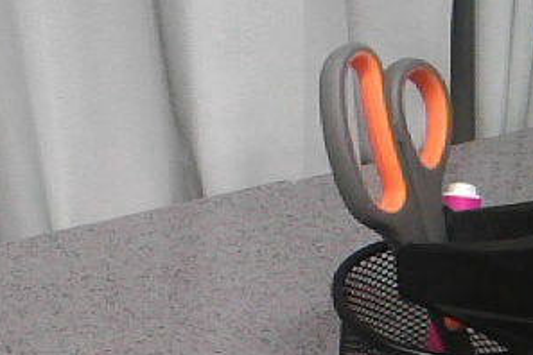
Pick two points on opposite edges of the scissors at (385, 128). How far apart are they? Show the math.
Real size: about 6.1 cm
Edge pixels: (385, 70), (385, 237)
Apparent size = 237 - 70 = 167 px
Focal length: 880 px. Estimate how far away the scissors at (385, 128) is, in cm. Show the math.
Depth = focal length * real size / apparent size = 880 * 6.1 / 167 = 32.1 cm
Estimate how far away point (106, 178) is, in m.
0.607
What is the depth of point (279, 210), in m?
0.618
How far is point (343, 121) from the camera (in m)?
0.307
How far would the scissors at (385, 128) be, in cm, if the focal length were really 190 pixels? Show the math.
Depth = focal length * real size / apparent size = 190 * 6.1 / 167 = 6.9 cm
